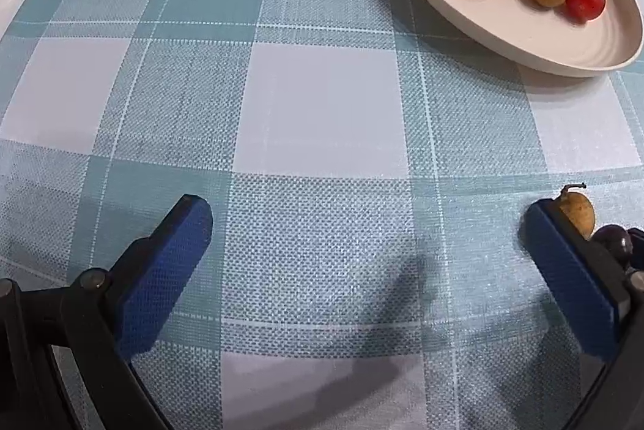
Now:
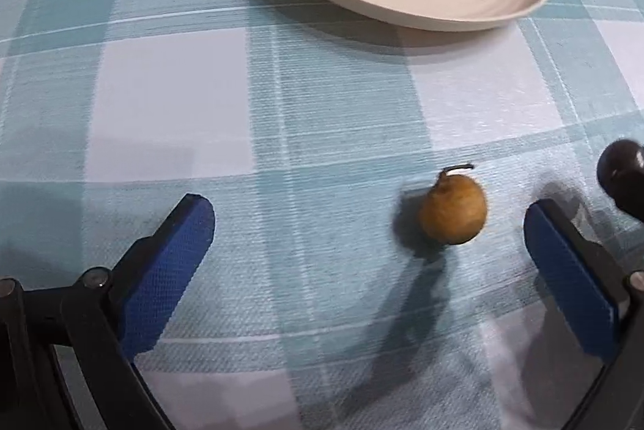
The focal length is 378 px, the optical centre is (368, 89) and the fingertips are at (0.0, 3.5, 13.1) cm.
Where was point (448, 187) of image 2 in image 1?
[568, 201]
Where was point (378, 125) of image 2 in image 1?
[507, 148]
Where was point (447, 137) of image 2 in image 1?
[558, 164]
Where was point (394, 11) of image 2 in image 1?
[524, 51]
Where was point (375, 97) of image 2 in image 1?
[504, 125]
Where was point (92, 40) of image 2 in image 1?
[237, 38]
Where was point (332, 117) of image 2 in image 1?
[470, 138]
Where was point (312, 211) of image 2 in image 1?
[455, 215]
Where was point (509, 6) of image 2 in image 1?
[604, 59]
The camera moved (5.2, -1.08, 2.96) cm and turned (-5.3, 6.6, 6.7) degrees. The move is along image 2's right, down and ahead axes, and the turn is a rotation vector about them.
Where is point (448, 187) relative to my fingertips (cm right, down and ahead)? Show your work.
In image 1: (568, 201)
Lens distortion: too large to triangulate
Depth ≈ 14.4 cm
Right of the camera ≈ 3.2 cm
Down from the camera ≈ 3.9 cm
Offset = (right, down, depth) - fingertips = (3.2, 3.9, 14.4) - (0.0, 3.5, 13.1) = (3.2, 0.4, 1.3) cm
Would closing now pinch that exact spot? maybe
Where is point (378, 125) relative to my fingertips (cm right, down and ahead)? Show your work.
In image 1: (507, 148)
Lens distortion: too large to triangulate
Depth ≈ 18.0 cm
Right of the camera = (x - centre x) × depth / focal length = (378 - 368) × 18.0 / 378 = 0.5 cm
Down from the camera = (y - centre y) × depth / focal length = (125 - 89) × 18.0 / 378 = 1.7 cm
Offset = (right, down, depth) - fingertips = (0.5, 1.7, 18.0) - (0.0, 3.5, 13.1) = (0.5, -1.8, 4.9) cm
Would closing now pinch that exact spot? no
